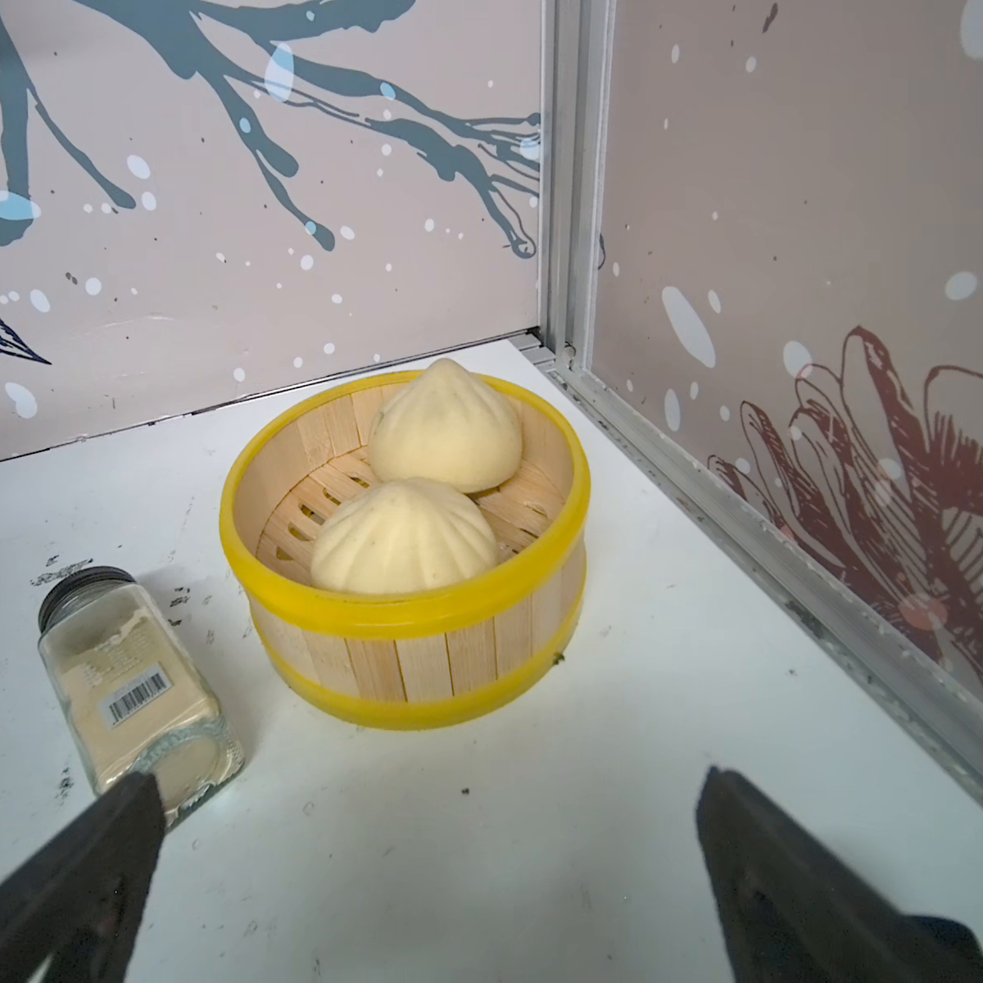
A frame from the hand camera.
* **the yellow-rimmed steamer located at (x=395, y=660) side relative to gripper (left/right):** left
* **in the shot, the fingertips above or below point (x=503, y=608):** below
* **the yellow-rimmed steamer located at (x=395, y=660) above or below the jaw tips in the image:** above
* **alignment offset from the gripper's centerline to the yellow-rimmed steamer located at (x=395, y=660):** 1.4 cm left, 5.4 cm down
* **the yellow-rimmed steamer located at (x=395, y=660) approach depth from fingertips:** 9.0 cm
